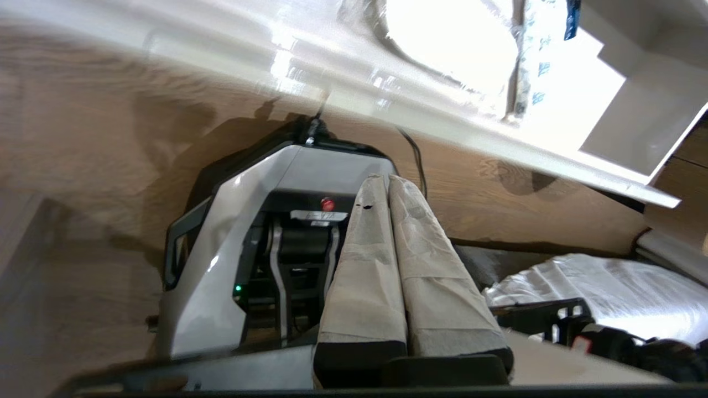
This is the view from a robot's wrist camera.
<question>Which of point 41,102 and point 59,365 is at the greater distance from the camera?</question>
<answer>Point 59,365</answer>
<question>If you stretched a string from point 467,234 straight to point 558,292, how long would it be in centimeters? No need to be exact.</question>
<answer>Around 41 cm</answer>
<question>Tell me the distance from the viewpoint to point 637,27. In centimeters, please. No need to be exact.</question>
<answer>Around 70 cm</answer>
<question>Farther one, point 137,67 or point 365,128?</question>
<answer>Point 365,128</answer>
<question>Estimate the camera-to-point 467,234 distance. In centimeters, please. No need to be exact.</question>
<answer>Around 148 cm</answer>
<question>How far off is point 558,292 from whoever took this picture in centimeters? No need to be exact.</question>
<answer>Around 116 cm</answer>
